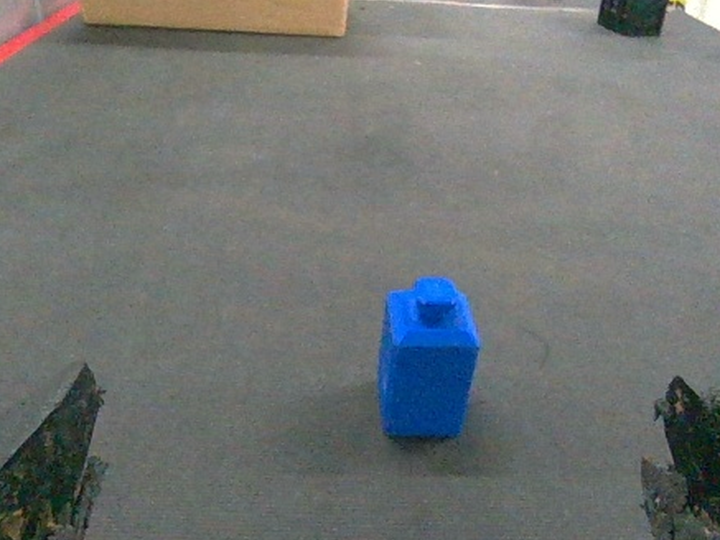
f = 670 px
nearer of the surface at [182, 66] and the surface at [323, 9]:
the surface at [182, 66]
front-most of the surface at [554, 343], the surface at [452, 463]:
the surface at [452, 463]
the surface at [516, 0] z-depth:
154.5 cm
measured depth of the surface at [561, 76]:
101.9 cm
